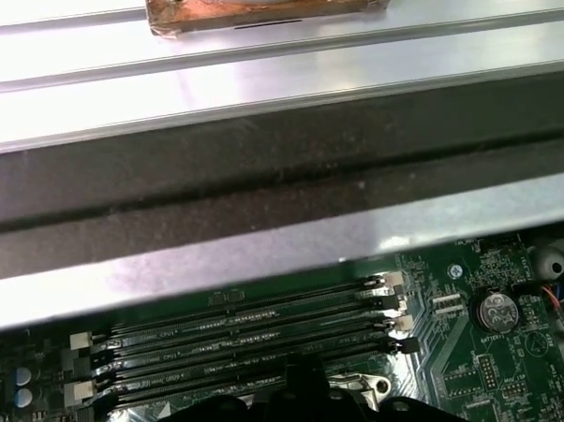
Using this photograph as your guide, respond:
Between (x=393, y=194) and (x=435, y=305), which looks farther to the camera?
(x=435, y=305)

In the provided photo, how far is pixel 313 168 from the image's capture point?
0.041 m

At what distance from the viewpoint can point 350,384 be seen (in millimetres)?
174

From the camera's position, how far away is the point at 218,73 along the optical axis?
0.768 feet

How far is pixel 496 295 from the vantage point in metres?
0.186

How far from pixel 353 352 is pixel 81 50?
0.238 metres

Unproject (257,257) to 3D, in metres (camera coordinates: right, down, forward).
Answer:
(-0.003, 0.005, 0.040)

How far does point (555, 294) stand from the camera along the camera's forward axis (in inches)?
6.88

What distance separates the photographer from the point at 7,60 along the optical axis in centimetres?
22.5

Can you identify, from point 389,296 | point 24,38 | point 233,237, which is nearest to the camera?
point 233,237

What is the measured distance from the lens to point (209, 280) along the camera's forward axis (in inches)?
1.54

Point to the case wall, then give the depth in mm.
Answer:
[260,179], 41 mm

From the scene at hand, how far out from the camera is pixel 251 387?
0.562 feet

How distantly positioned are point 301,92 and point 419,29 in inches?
3.70

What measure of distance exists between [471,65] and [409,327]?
181 mm

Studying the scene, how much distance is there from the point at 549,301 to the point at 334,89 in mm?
171

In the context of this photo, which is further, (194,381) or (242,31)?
(242,31)

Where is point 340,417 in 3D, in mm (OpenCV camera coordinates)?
(16, 56, 98)
